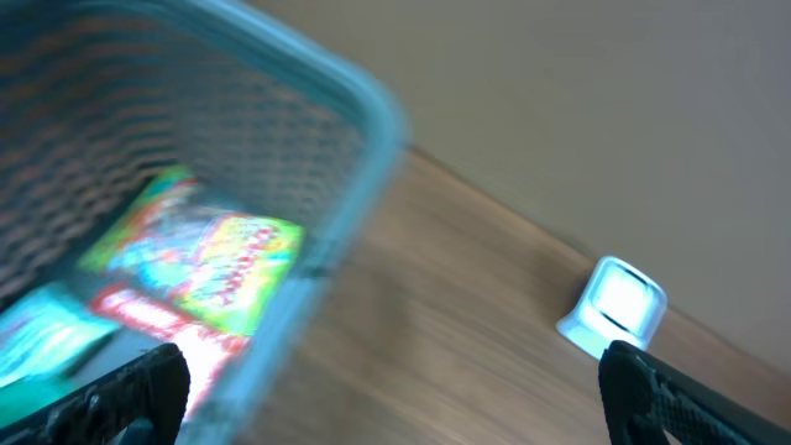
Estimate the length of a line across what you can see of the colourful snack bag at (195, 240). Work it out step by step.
Actual size ≈ 12.5 cm
Endpoints: (166, 299), (217, 199)
Apparent size = √((217 − 166)² + (299 − 199)²) = 112 px
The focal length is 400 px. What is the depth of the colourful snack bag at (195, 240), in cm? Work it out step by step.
Distance from the camera = focal length × actual size / apparent size = 400 × 12.5 / 112 = 44.6 cm
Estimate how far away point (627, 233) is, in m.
0.630
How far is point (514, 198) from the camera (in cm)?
68.5
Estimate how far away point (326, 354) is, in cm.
48.8
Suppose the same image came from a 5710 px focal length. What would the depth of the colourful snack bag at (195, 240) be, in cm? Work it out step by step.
Distance from the camera = focal length × actual size / apparent size = 5710 × 12.5 / 112 = 637.3 cm
